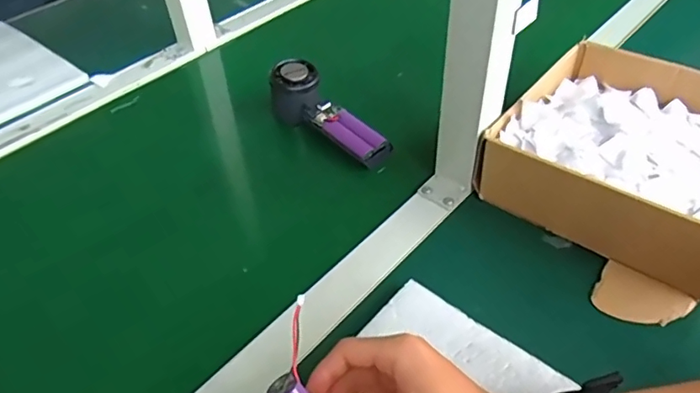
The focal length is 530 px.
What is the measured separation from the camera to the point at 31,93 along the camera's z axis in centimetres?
65.6

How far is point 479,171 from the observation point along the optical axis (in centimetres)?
48.2

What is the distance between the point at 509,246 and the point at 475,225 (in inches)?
1.39

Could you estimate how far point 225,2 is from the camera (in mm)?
1674

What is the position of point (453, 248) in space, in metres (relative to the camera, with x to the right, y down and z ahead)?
(0.090, 0.045, 0.455)

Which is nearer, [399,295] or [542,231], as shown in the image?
[399,295]

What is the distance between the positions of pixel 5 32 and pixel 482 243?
76.6 cm

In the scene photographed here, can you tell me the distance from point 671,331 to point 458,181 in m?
0.211

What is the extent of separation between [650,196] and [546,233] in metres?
0.086

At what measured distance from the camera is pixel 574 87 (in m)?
0.531

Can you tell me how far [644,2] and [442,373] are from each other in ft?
3.476

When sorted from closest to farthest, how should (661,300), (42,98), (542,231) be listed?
(661,300) < (542,231) < (42,98)

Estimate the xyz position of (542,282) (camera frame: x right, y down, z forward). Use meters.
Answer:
(0.156, 0.070, 0.429)

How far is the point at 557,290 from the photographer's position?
1.384ft

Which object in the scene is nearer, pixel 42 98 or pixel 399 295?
pixel 399 295

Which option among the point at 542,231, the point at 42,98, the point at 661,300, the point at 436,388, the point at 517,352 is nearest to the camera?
the point at 436,388

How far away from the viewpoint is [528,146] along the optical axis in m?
0.458

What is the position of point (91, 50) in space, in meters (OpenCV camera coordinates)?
(-0.440, -0.247, 0.888)

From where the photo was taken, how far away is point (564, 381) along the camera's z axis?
358 millimetres

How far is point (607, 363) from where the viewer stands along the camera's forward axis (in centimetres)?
37.3

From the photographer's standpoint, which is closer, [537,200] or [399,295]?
[399,295]

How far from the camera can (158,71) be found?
704mm

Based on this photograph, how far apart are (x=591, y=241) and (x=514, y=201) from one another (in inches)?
2.81
